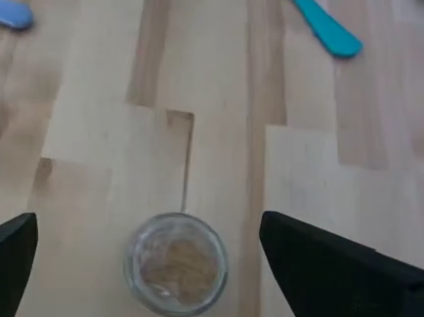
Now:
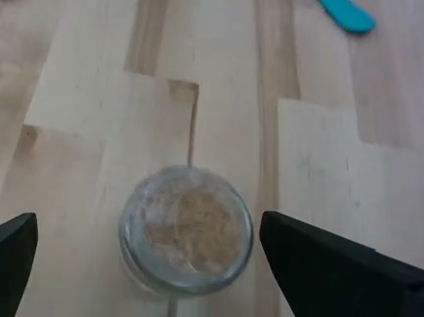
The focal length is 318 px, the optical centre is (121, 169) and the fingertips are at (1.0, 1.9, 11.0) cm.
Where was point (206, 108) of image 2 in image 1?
[200, 136]
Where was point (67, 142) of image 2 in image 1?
[78, 173]
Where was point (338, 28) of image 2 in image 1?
[325, 52]
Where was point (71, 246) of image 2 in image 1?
[83, 264]
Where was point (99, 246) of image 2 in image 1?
[107, 264]
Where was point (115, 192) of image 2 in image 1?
[121, 218]
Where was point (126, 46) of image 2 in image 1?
[128, 78]
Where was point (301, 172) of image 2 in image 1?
[284, 193]
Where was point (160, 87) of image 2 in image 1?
[159, 117]
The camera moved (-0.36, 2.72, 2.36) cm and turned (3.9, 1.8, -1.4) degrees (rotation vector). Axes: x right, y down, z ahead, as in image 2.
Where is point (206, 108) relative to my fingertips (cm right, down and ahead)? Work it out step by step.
Match in image 1: (200, 136)
Lens distortion: small
With the camera's turn undone = (200, 136) rotated by (-3.9, -1.8, 1.4) degrees = (190, 160)
Shift in y = 160 - 108 = 52 px
Pixels from centre = 160 - 169 = -9 px
Depth = (focal length * move down - pixels from centre * move ahead) / shift = (318 * 2.72 - (-9) * 2.36) / 52 = (864.96 - (-21.24)) / 52 = 886.2 / 52 = 17.0 cm
Right of the camera = (x - centre x) * depth / focal length = (206 - 121) * 17.0 / 318 = 4.5 cm
Down from the camera = (y - centre y) * depth / focal length = (108 - 169) * 17.0 / 318 = -3.3 cm
From the fingertips = (right, down, depth) - fingertips = (4.5, -3.3, 17.0) - (1.0, 1.9, 11.0) = (3.5, -5.2, 6.0) cm
Is that point where the fingertips would close? no
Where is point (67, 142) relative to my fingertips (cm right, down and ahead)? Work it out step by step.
Match in image 1: (78, 173)
Lens distortion: small
With the camera's turn undone = (78, 173) rotated by (-3.9, -1.8, 1.4) degrees = (67, 194)
Shift in y = 194 - 142 = 52 px
Pixels from centre = 194 - 169 = 25 px
Depth = (focal length * move down - pixels from centre * move ahead) / shift = (318 * 2.72 - 25 * 2.36) / 52 = (864.96 - 59) / 52 = 805.96 / 52 = 15.5 cm
Right of the camera = (x - centre x) * depth / focal length = (67 - 121) * 15.5 / 318 = -2.6 cm
Down from the camera = (y - centre y) * depth / focal length = (142 - 169) * 15.5 / 318 = -1.3 cm
From the fingertips = (right, down, depth) - fingertips = (-2.6, -1.3, 15.5) - (1.0, 1.9, 11.0) = (-3.6, -3.2, 4.5) cm
Is that point where the fingertips would close? no
